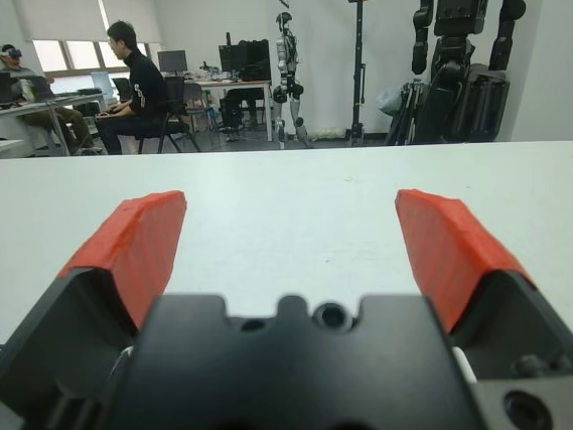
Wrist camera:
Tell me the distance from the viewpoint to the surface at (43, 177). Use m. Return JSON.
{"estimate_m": 0.570}

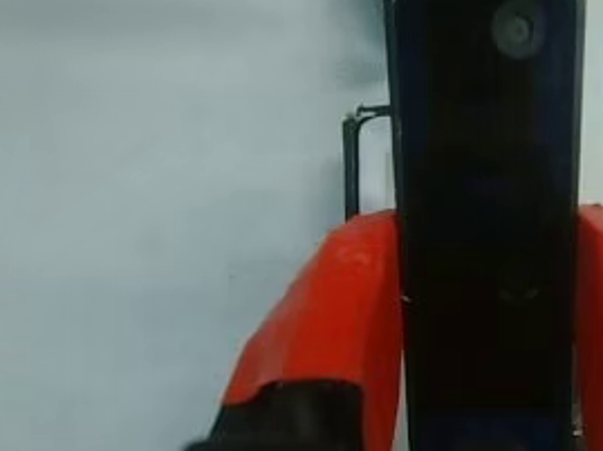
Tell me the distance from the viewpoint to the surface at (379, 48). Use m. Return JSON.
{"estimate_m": 0.188}

